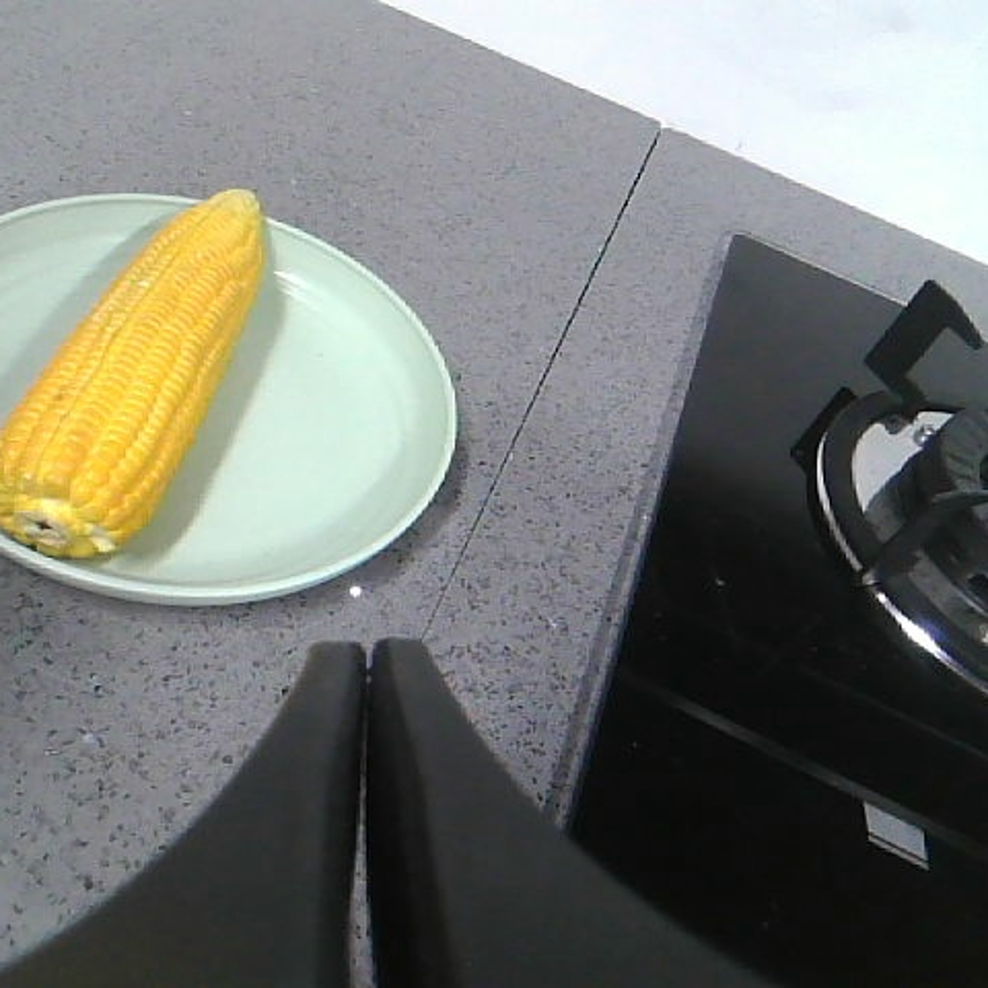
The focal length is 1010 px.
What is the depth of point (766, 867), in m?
0.297
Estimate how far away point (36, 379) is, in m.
0.316
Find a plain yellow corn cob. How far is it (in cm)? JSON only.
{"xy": [87, 453], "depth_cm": 29.6}
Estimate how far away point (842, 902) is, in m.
0.295
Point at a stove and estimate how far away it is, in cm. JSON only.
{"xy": [809, 770], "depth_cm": 32.4}
